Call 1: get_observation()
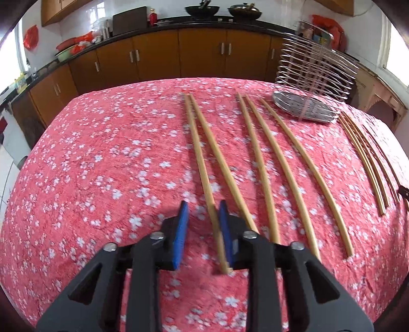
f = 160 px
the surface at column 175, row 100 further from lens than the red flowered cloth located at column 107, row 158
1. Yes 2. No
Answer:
1
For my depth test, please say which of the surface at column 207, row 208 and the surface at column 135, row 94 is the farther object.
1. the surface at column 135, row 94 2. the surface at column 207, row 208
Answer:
1
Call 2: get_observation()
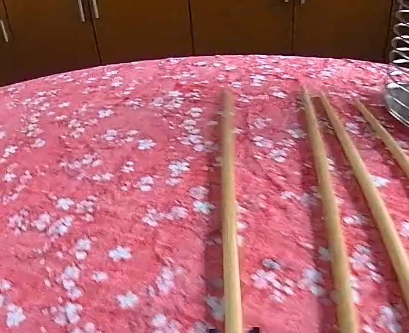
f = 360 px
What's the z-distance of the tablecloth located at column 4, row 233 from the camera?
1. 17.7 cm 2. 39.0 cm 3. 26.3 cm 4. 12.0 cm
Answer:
1
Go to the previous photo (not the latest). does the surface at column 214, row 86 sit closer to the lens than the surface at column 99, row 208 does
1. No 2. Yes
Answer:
1
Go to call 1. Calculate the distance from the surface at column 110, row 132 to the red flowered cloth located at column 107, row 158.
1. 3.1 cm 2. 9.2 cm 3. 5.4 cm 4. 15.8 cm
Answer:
3
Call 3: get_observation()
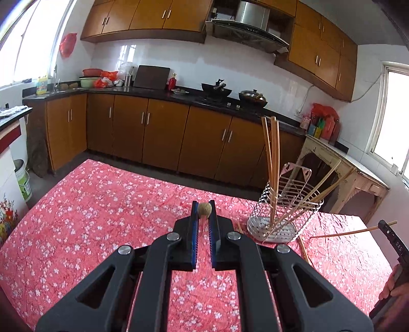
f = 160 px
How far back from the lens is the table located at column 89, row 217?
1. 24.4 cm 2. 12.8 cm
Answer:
1
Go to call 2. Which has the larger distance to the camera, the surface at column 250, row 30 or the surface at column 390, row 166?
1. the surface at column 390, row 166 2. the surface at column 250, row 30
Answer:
2
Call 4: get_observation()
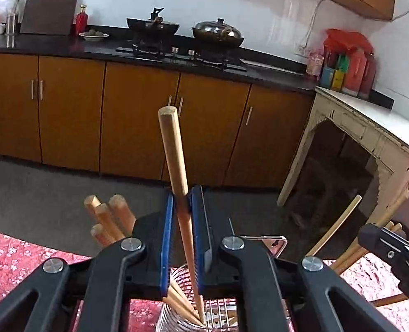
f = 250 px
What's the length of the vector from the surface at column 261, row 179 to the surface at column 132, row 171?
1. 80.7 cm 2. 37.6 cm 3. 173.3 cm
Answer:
1
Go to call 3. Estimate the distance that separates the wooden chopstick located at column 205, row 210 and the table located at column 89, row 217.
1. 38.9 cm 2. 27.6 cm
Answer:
2
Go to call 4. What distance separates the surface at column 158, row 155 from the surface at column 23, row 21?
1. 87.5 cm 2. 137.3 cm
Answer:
2
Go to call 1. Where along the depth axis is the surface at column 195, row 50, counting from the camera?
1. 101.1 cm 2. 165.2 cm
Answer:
1
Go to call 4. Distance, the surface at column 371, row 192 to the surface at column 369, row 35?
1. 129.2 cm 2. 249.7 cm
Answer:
1
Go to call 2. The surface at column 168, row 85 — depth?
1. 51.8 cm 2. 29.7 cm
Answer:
2
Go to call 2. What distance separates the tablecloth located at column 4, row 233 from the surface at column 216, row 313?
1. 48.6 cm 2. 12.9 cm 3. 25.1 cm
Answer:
2
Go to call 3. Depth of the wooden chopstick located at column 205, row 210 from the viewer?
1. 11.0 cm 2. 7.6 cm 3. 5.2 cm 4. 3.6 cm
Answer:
1
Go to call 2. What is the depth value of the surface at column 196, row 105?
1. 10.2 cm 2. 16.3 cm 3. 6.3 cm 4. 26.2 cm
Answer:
4
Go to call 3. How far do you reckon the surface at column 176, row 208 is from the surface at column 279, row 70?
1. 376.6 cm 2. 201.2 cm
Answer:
2
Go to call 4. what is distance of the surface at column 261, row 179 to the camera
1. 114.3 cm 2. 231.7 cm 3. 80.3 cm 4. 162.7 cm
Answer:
4
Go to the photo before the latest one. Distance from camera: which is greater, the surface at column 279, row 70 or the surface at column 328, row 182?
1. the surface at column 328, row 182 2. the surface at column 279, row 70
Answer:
2
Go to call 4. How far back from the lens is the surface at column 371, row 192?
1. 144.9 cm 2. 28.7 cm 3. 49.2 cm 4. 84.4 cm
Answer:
1
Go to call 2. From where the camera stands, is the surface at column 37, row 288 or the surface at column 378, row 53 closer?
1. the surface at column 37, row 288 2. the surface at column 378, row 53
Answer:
1
